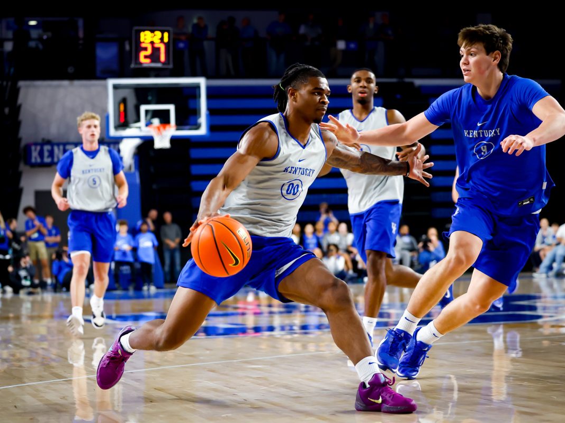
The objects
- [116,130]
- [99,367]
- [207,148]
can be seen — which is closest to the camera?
[99,367]

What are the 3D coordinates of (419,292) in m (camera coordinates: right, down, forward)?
(0.81, 0.48, 4.75)

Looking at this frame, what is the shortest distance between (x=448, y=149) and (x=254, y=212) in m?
16.1

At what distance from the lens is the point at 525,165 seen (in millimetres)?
4570

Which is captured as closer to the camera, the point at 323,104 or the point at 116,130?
the point at 323,104

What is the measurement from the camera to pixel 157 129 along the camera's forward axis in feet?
49.1

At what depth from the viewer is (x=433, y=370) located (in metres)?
5.14

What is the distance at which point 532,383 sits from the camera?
4.60 metres

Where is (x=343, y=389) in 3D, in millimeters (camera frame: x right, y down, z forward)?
(350, 1023, 4610)

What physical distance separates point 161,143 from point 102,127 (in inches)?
194

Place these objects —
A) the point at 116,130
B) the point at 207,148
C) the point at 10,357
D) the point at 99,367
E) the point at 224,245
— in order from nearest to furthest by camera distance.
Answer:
the point at 224,245 → the point at 99,367 → the point at 10,357 → the point at 116,130 → the point at 207,148

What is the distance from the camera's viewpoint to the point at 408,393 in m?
4.39

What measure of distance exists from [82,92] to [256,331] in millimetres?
13205

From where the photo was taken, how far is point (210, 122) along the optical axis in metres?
19.6

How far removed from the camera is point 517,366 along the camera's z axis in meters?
5.21

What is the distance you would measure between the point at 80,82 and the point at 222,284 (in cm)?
1626

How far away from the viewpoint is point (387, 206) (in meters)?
6.42

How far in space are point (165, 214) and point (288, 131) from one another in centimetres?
1215

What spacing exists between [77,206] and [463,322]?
4.57m

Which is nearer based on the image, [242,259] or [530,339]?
[242,259]

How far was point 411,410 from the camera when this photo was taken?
3.85 m

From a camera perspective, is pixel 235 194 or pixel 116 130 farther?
pixel 116 130

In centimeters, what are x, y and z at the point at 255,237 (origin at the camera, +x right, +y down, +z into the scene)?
(-14, 14, 424)
